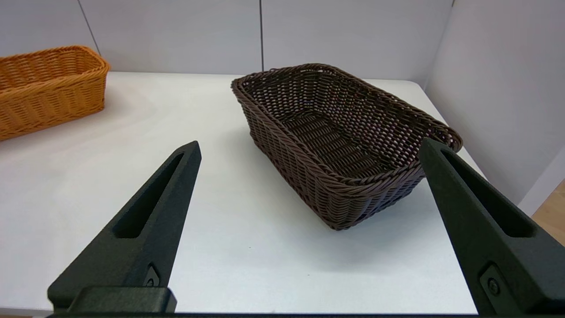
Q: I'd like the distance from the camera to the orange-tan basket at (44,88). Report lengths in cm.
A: Approximately 45.0 cm.
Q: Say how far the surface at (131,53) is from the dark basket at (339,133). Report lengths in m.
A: Approximately 0.527 m.
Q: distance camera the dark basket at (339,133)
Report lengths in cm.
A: Approximately 46.9 cm.
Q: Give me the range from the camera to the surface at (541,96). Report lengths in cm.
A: Approximately 35.6 cm.
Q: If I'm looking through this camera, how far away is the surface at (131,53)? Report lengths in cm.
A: Approximately 65.9 cm.
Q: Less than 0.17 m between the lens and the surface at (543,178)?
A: No.
